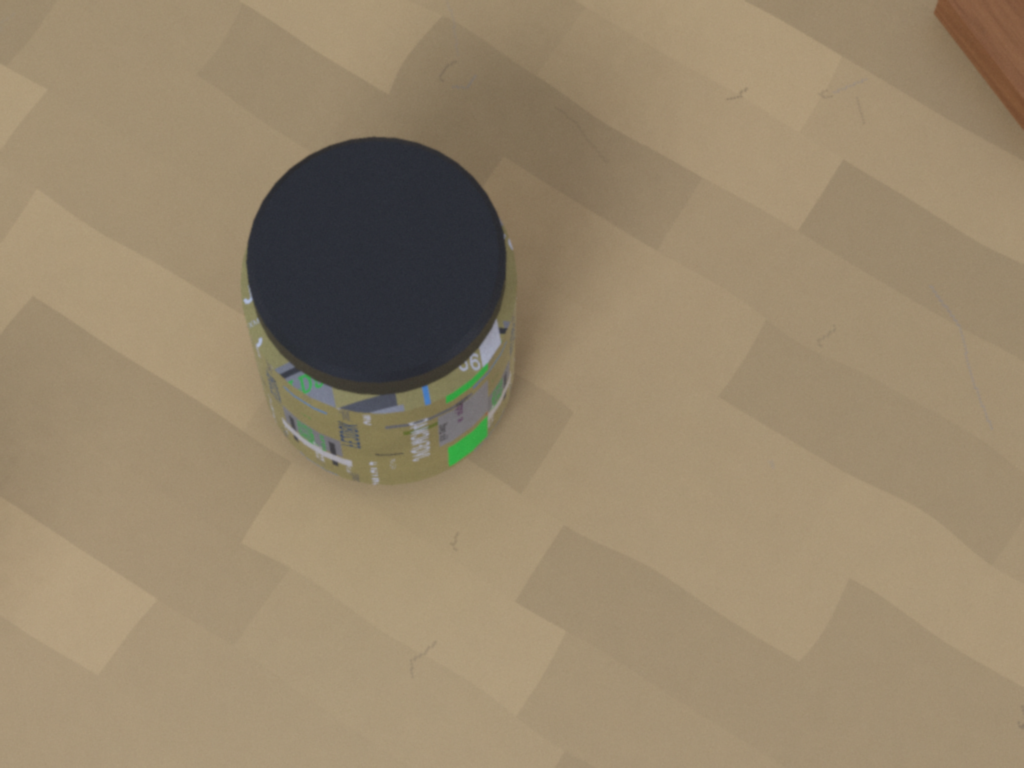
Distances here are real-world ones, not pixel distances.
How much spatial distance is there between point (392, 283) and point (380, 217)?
1.8 cm

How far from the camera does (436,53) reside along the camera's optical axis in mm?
872

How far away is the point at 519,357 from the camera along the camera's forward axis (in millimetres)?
845

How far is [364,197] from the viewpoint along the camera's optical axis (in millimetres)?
754

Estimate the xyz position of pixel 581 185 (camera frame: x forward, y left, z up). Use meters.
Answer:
(0.860, -0.020, 0.058)

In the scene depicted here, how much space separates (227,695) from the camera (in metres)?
0.816

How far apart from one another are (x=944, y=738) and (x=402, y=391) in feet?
0.615

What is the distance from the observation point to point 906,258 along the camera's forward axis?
854 mm

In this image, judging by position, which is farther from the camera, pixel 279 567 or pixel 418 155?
pixel 279 567

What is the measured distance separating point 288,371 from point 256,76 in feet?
0.465

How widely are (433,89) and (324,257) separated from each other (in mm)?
134

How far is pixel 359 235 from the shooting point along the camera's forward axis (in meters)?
0.751

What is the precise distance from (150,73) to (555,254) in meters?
0.132

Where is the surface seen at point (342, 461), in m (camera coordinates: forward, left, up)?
(0.810, 0.047, -0.021)

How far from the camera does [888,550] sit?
0.829 m

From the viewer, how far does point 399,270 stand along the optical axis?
0.748m

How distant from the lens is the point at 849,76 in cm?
87.1

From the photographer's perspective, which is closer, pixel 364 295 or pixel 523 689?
pixel 364 295

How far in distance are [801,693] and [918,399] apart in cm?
9.3

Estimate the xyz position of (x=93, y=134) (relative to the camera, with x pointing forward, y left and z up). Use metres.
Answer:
(0.863, 0.123, 0.073)

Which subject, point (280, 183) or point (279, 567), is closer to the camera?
point (280, 183)
